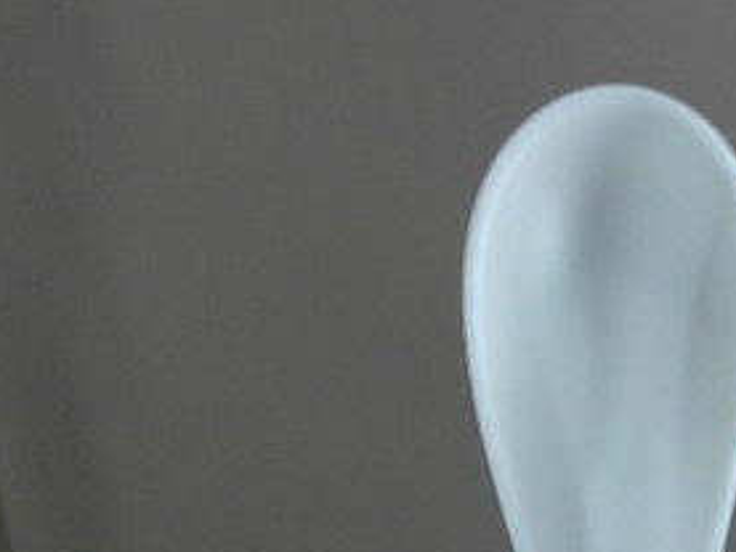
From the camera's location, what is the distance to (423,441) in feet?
1.117

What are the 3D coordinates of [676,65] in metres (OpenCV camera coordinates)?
(0.087, -0.060, 0.341)

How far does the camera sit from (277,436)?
343 mm

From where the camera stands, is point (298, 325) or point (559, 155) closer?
point (559, 155)

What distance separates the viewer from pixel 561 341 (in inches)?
8.44

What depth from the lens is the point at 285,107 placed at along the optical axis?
0.349 meters

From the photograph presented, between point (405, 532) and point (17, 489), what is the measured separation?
103 mm

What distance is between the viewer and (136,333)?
0.348 metres

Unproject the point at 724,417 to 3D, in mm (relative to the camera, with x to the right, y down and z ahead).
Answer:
(61, 25, 209)

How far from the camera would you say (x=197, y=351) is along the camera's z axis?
13.64 inches

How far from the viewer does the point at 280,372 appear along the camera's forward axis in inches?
13.55

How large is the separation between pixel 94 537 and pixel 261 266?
0.273ft

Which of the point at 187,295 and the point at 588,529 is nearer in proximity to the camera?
the point at 588,529

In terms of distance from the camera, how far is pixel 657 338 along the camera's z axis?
0.706 ft

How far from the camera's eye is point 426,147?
345 millimetres

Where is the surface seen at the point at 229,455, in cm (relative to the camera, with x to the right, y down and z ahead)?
(-3.6, 4.8, 34.4)

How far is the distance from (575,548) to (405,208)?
16.8cm

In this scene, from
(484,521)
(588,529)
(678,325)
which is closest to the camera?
(588,529)

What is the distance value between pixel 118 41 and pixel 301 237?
75 millimetres

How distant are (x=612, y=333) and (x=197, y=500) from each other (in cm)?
16.3

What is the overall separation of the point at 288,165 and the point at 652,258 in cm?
14.5

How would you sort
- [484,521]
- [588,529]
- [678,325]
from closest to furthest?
[588,529] < [678,325] < [484,521]

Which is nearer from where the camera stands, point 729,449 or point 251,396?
point 729,449
